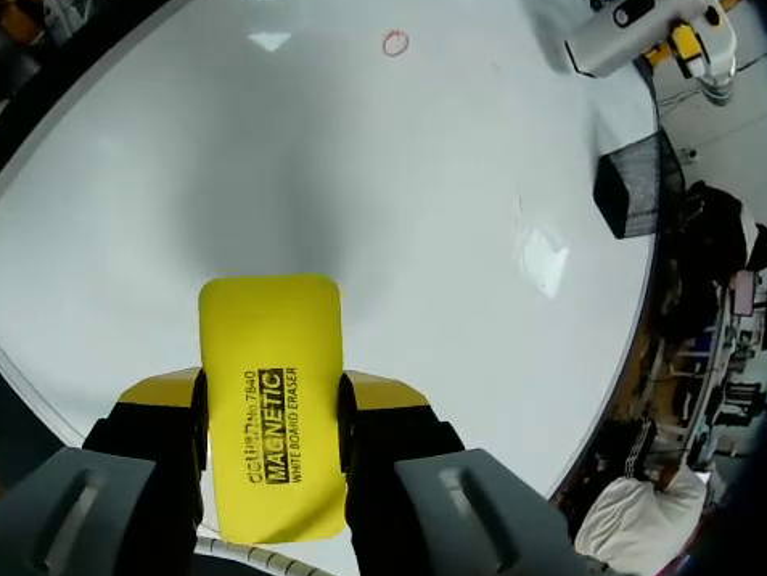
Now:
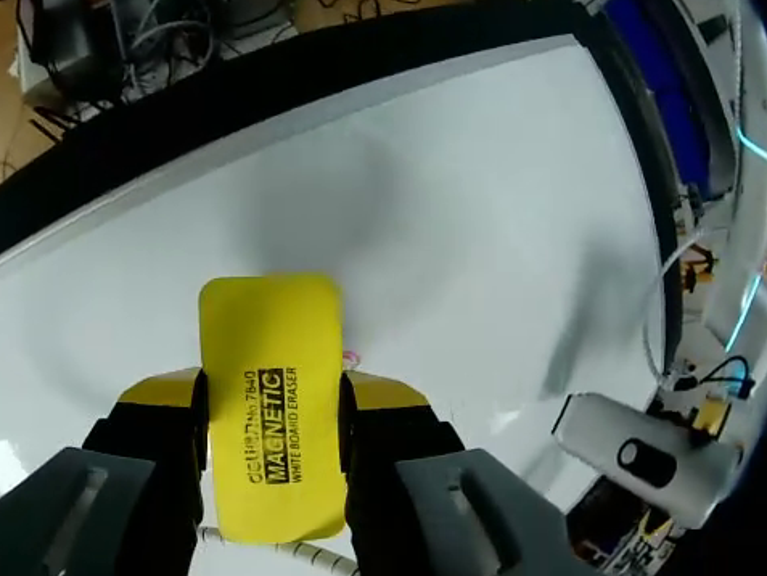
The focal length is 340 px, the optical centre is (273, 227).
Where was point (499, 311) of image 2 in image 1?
[474, 7]
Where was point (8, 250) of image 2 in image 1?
[83, 72]
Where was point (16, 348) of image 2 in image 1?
[110, 143]
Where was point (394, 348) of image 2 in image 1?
[422, 26]
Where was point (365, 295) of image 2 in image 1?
[381, 0]
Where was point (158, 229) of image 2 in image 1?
out of view
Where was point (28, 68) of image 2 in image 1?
out of view
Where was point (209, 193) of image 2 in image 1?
out of view
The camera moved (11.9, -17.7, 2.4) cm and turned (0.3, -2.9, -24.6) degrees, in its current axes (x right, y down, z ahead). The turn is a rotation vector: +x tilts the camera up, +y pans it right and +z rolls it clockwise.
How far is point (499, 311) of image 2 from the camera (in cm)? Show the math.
In image 1: (474, 7)
Lens distortion: too large to triangulate
Depth: about 21.1 cm
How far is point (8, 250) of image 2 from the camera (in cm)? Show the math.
In image 1: (83, 72)
Lens distortion: too large to triangulate
Depth: about 18.9 cm
